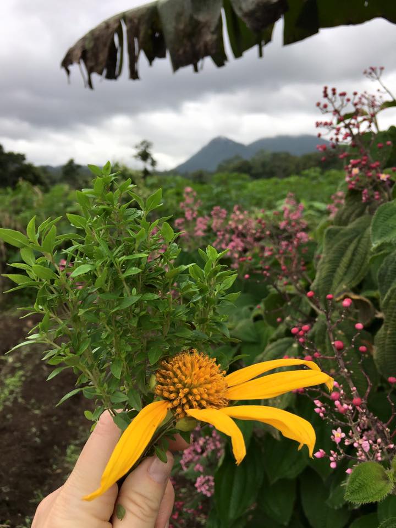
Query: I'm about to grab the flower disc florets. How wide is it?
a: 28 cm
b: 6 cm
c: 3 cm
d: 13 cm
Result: c
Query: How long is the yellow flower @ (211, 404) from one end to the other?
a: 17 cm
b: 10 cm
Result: b
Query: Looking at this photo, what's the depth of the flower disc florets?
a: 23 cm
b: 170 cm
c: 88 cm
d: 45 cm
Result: a
